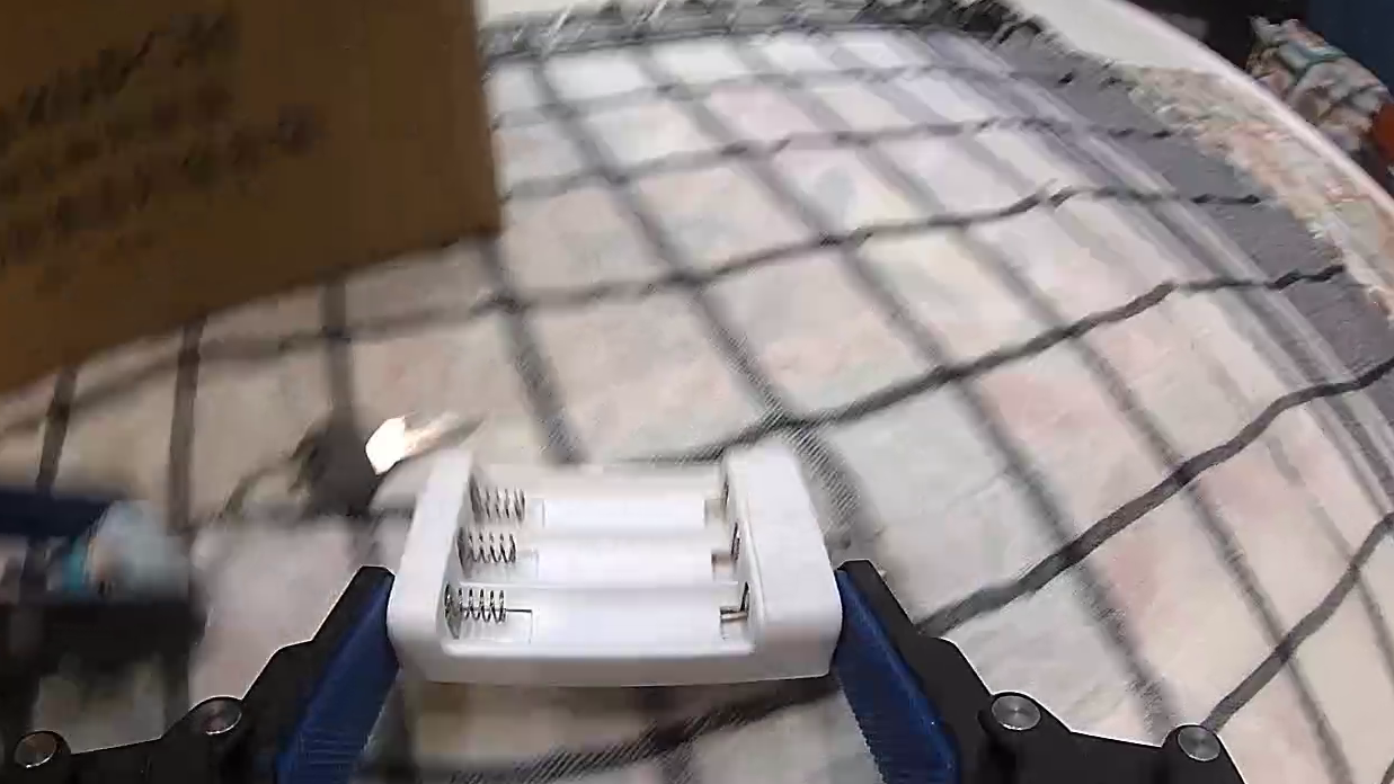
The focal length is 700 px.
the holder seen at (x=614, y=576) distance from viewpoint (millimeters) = 122
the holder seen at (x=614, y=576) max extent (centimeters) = 7.4
